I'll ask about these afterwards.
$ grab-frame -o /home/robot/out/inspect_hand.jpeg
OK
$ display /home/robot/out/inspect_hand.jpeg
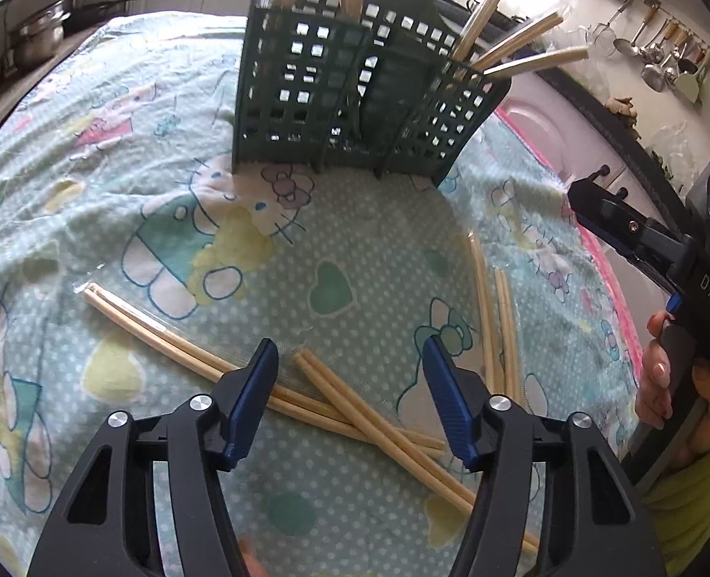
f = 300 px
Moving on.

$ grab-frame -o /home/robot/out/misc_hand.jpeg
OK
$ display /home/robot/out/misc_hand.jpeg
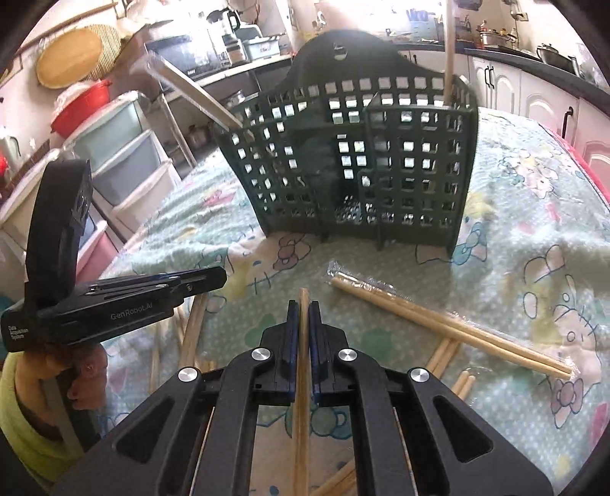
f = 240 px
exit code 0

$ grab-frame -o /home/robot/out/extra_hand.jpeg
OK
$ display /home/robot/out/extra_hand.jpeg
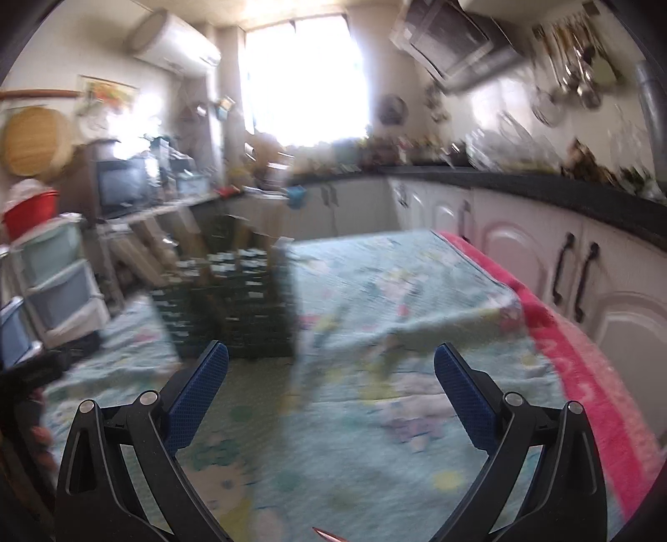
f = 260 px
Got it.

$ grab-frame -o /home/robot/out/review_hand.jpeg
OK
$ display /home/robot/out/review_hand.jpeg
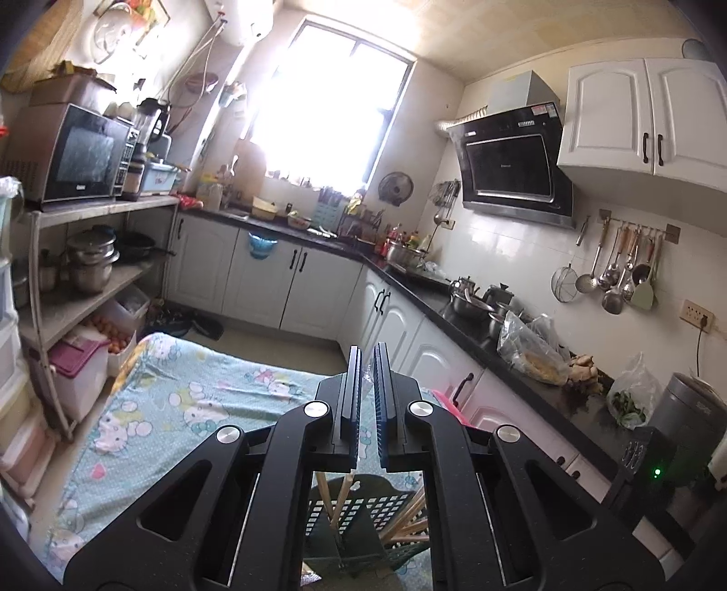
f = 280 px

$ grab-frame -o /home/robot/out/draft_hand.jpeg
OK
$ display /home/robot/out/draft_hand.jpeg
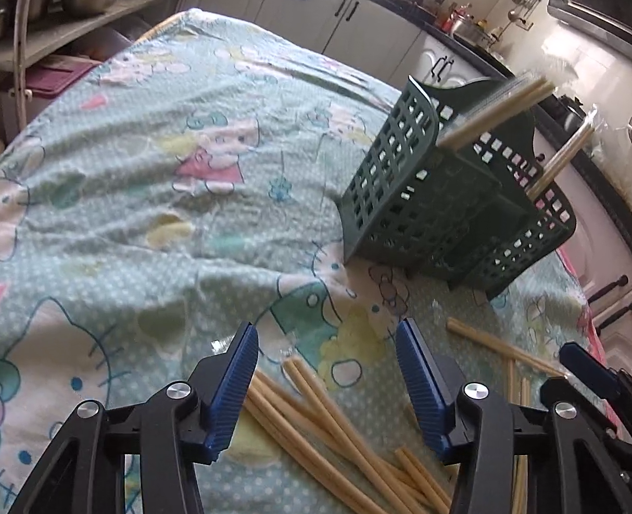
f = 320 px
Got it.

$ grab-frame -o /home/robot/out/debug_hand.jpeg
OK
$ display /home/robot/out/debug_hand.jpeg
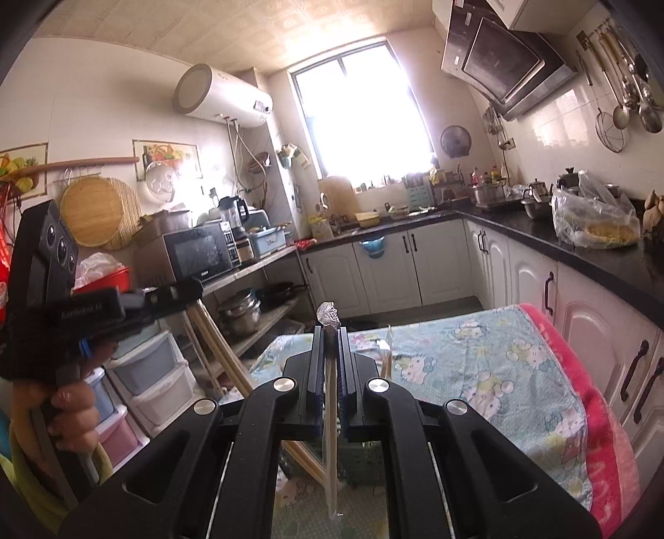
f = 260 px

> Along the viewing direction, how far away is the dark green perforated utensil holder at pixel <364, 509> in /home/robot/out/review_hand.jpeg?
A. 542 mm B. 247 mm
B
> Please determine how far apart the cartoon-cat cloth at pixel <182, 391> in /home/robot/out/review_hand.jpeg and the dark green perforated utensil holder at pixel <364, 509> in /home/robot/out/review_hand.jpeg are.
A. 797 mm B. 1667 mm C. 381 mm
C
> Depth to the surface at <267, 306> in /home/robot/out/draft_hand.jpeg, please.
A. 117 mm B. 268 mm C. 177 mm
C
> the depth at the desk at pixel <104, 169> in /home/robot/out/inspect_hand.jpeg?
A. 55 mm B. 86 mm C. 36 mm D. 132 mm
D
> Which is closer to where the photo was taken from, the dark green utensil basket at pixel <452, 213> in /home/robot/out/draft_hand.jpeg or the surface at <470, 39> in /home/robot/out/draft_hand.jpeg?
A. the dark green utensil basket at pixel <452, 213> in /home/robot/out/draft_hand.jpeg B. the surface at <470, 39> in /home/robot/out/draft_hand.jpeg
A
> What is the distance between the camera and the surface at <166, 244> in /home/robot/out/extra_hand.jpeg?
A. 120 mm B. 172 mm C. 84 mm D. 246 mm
D
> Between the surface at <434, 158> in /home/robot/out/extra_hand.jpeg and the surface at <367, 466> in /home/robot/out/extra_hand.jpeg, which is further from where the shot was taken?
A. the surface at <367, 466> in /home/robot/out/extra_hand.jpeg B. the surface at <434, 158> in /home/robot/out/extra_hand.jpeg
B
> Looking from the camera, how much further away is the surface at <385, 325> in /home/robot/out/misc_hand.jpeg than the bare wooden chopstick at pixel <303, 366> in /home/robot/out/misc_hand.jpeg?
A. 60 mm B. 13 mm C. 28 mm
C
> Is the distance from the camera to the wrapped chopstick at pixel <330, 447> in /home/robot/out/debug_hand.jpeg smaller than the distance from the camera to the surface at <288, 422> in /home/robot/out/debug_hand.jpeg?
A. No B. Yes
A
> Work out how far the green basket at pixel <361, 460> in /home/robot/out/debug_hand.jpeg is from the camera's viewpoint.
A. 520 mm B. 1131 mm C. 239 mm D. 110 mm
C
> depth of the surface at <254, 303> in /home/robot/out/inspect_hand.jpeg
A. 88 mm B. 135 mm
B
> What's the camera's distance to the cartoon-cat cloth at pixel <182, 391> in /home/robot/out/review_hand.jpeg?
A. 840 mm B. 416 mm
B
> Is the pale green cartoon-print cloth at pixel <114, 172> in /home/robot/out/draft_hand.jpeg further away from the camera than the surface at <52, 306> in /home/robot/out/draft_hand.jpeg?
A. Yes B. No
A
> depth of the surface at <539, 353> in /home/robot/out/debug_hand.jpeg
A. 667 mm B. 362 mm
B
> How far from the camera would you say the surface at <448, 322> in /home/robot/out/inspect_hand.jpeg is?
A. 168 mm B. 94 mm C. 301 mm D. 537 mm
A
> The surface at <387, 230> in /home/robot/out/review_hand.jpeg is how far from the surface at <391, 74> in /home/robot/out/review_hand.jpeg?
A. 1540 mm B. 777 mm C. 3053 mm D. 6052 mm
A
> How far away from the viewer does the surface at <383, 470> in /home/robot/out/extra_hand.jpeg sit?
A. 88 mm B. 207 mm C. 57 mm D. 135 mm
D
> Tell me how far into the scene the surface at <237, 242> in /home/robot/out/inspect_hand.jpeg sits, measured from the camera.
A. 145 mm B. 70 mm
A
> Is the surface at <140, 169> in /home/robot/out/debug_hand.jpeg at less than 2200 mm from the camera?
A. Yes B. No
A
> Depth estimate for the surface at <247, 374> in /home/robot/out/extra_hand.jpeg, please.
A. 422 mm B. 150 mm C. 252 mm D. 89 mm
C
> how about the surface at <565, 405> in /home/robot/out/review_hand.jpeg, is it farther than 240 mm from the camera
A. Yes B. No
A
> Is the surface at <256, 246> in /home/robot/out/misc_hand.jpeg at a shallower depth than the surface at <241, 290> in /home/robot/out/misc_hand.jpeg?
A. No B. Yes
A
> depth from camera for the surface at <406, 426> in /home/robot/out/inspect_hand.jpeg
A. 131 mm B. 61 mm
A
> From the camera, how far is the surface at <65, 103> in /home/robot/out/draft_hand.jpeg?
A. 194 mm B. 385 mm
A
